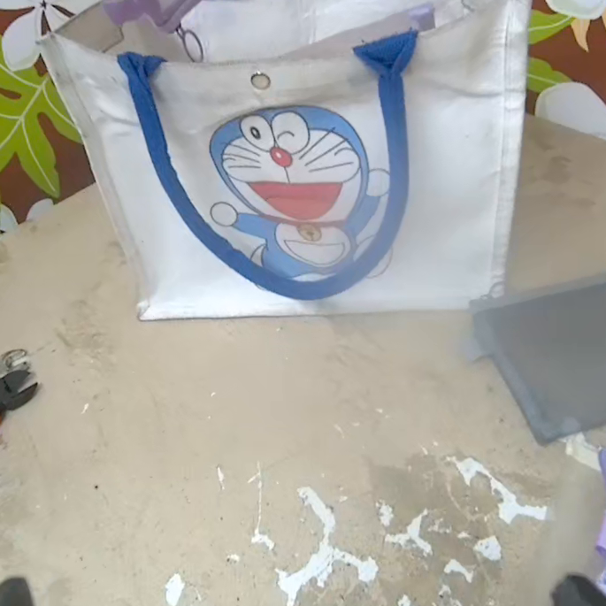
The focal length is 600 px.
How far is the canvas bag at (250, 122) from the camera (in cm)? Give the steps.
Actual size ≈ 30.0 cm
Edge pixels: (79, 129), (523, 113)
Size in pixels = √((523 - 79)² + (129 - 113)²) = 444 px
Depth = focal length × actual size / size in pixels = 600 × 30.0 / 444 = 40.5 cm
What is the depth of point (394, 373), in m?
0.455
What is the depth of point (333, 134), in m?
0.395
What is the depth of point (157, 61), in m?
0.348
